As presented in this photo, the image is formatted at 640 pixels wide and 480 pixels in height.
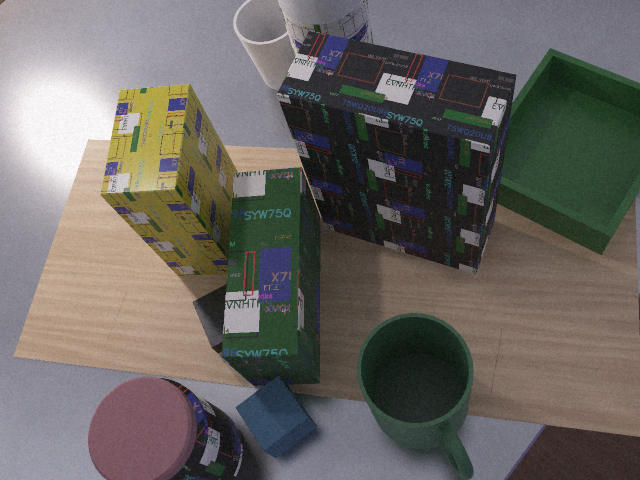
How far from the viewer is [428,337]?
1.730ft

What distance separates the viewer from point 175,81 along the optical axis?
75.8 centimetres

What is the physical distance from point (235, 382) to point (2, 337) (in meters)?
0.245

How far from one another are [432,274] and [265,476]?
228mm

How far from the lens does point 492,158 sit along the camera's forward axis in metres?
0.445

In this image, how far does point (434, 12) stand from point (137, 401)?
0.517 meters

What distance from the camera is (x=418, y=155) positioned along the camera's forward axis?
17.93 inches

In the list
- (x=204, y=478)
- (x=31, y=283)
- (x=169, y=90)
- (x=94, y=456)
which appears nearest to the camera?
(x=94, y=456)

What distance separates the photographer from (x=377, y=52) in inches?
17.97

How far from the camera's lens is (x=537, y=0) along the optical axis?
72.1 cm

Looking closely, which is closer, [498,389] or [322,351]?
[498,389]

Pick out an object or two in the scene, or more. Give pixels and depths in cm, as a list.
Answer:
- tray (573,150): 63.4 cm

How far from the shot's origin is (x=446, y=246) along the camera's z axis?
572 millimetres

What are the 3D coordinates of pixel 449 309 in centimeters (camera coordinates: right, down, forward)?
(11.4, 6.1, 59.3)

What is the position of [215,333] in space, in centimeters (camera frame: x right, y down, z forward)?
(-9.3, 8.4, 60.0)

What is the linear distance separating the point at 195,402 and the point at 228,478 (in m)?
0.098

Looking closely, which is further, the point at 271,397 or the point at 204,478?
the point at 271,397

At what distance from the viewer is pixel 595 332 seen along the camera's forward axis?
22.19 inches
